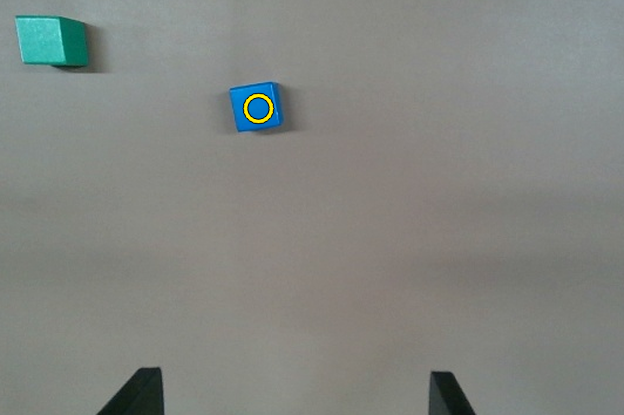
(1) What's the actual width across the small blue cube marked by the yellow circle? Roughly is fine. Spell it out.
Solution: six centimetres
